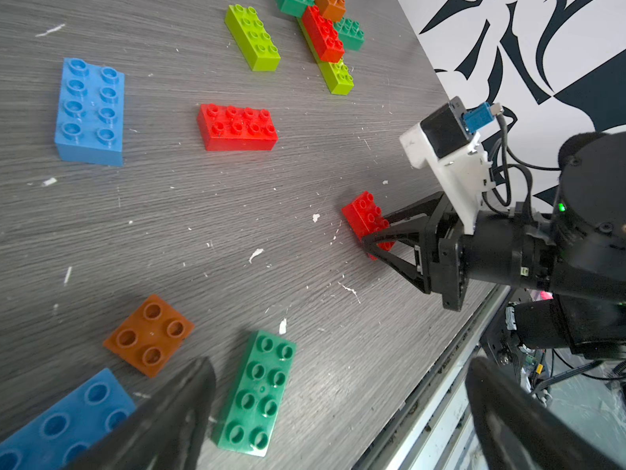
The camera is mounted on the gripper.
Before I pick it up, is the small orange brick at (149, 335) wider than 5.6 centimetres?
No.
Distance of the blue brick at (56, 422) relative to the small orange brick at (149, 335)? Use centimeters.
Measured point to point, the small orange brick at (149, 335) and the blue brick at (56, 422) are 4.5 centimetres apart.
